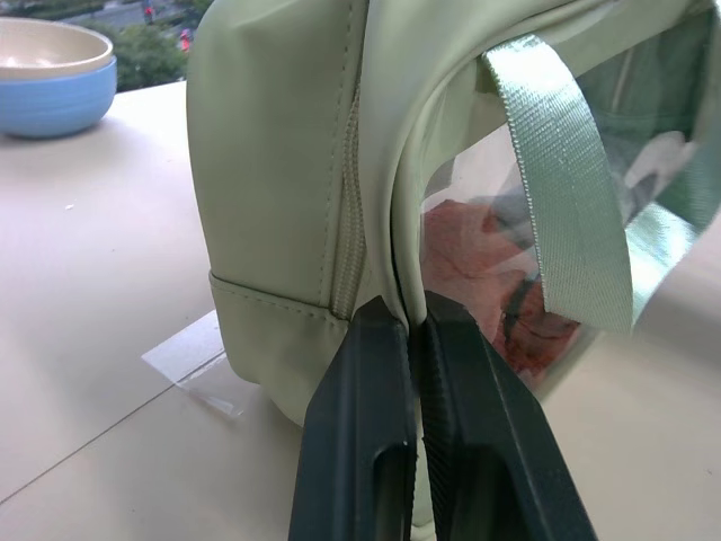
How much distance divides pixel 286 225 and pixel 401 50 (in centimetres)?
5.5

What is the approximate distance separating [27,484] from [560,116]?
0.207 m

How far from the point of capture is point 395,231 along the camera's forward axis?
0.079 metres

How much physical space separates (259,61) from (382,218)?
0.188ft

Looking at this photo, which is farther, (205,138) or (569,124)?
(205,138)

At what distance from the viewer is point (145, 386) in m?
0.196

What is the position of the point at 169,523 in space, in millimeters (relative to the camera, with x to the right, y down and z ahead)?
(-65, 86, 148)

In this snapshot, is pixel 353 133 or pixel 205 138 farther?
pixel 205 138

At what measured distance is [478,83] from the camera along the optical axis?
8.7 cm

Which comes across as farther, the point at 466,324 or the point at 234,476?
the point at 234,476

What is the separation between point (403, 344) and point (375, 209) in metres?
0.024

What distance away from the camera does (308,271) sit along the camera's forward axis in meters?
0.119

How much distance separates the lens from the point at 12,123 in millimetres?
376

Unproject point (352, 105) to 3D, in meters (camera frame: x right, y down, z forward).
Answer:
(-0.002, -0.036, 0.094)

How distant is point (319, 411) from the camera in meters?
0.066

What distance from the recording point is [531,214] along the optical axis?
0.308ft

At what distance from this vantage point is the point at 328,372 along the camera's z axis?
0.228 ft

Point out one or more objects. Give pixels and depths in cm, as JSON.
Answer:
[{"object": "pale strap", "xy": [558, 192], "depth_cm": 9.3}]
